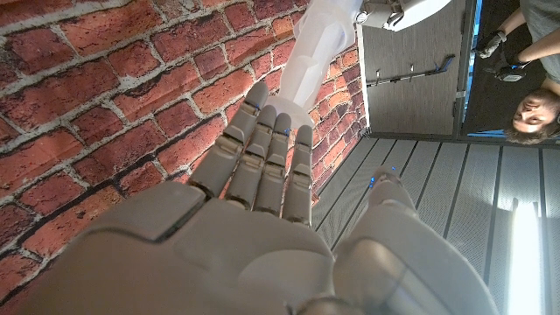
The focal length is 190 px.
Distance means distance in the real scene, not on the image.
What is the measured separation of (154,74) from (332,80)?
726 mm

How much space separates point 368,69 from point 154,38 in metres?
2.11

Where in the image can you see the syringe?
(318, 44)

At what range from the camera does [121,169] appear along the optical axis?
449mm

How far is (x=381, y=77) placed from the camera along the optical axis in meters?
2.00

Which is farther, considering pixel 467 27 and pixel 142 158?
pixel 467 27

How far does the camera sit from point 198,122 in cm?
51.3

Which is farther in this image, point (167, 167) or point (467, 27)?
point (467, 27)

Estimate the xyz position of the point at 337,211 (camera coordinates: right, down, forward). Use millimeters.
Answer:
(477, 385, 1726)

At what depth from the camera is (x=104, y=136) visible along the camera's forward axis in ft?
1.40

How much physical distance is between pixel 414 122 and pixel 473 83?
538 millimetres

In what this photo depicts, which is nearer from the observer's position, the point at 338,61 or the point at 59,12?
the point at 59,12

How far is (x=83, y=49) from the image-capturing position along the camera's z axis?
0.40m

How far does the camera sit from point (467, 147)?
5.711 ft

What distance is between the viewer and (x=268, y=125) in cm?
13.9

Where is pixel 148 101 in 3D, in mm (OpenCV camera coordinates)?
(-315, -136, 452)

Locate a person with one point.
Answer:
[535,109]

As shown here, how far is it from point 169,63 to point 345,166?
197.4 centimetres

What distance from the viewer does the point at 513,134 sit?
1.45 m
